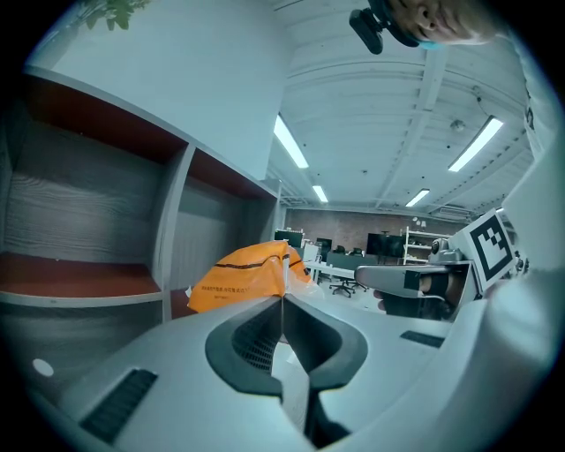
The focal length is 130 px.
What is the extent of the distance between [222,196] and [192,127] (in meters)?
0.197

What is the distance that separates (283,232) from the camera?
2795 millimetres

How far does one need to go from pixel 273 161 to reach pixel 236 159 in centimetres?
286.5

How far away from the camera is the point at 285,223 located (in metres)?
5.372

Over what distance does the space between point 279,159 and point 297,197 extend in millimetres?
1927

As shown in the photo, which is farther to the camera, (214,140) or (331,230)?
(331,230)

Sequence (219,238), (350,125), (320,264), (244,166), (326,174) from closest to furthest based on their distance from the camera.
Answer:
(219,238)
(244,166)
(350,125)
(320,264)
(326,174)

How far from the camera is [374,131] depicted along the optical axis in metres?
1.563

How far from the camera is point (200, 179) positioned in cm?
28.0

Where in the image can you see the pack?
(244, 275)

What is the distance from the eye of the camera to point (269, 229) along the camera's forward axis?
37.0 cm

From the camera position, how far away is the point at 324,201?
4.467 m

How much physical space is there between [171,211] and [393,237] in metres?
5.371

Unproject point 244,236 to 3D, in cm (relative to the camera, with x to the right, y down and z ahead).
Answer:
(-11.7, 2.9, 40.6)

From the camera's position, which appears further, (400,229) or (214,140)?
(400,229)

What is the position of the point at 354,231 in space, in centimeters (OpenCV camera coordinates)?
(254.5, 17.6, 438.3)

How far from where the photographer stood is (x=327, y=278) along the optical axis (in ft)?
13.108

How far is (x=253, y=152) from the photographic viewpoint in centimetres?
45.2
